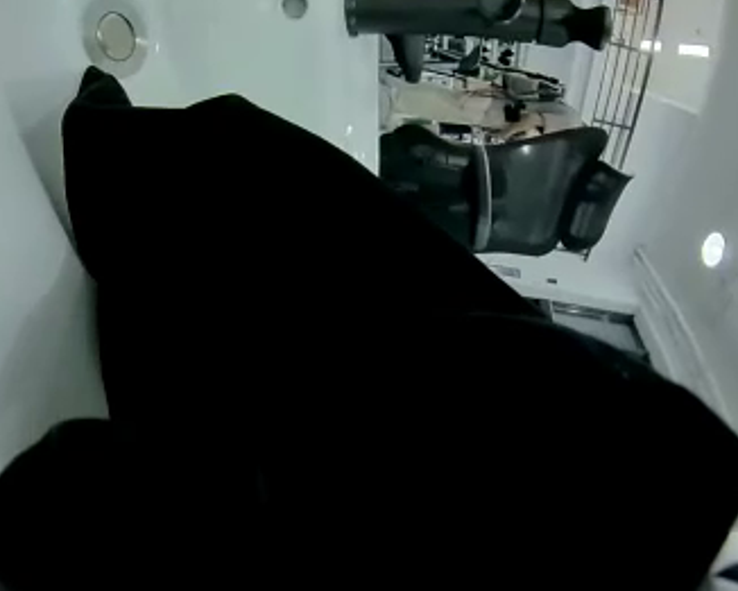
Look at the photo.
Along the camera's viewing axis, the spot at pixel 650,254 is 16.8 feet out.
The 3D distance between the spot at pixel 619,139 and the spot at pixel 650,254 comes to 6.8 feet.
Relative to the camera, the spot at pixel 374,3 sits at a depth of 0.8 feet.
